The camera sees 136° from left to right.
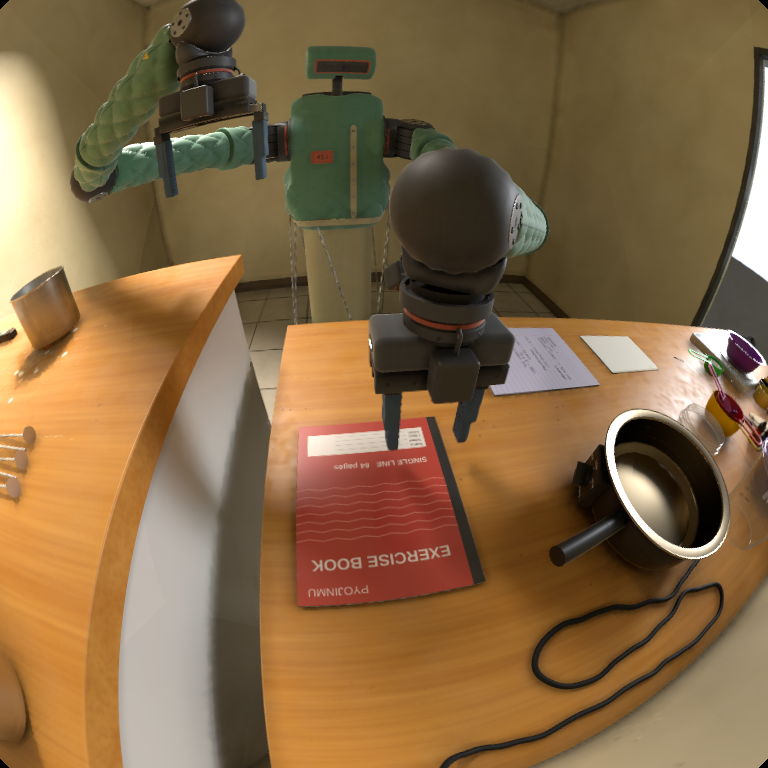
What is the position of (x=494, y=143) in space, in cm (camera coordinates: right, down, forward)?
(79.6, -173.3, 178.7)

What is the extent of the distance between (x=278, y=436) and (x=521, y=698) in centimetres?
37.1

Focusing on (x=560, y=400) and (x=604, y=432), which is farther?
(x=560, y=400)

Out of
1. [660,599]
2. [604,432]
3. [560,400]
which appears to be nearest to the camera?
[660,599]

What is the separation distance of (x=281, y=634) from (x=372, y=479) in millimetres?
178

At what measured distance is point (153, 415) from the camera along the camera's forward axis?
19.1 centimetres

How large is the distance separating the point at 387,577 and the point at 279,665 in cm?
12.4

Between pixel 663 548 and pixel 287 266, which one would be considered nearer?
pixel 663 548

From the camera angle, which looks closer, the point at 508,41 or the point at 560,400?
the point at 560,400

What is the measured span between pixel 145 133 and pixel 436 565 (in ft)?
8.98

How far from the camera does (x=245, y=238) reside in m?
2.05

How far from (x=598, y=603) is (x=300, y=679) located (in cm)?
27.8

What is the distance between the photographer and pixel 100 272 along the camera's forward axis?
3.979 feet

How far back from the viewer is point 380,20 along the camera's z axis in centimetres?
110.9

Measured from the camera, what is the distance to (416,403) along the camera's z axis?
16.30 inches

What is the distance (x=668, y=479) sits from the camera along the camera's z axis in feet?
0.94

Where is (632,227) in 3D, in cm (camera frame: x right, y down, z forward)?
(140.9, -88.8, 130.1)

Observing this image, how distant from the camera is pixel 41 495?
4.73 inches

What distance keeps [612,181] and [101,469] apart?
7.690 feet

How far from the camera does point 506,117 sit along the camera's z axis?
1644mm

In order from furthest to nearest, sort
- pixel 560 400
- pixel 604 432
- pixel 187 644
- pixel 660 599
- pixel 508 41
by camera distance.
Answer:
pixel 508 41 > pixel 560 400 > pixel 604 432 > pixel 660 599 > pixel 187 644

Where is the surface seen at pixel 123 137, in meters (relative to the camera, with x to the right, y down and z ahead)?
(-0.404, -0.382, 0.277)

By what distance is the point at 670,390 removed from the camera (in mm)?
452
